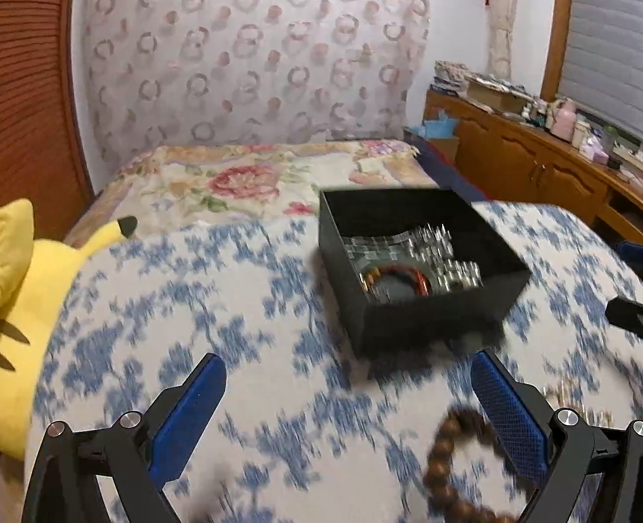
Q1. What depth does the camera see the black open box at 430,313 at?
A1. 17.2 centimetres.

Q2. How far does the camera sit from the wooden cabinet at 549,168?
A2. 112.4 centimetres.

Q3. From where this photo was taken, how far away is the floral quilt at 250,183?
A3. 102.5 centimetres.

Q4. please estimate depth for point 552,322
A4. 21.2 centimetres.

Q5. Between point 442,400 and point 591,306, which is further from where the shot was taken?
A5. Point 591,306.

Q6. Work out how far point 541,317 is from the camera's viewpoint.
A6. 21.7 centimetres.

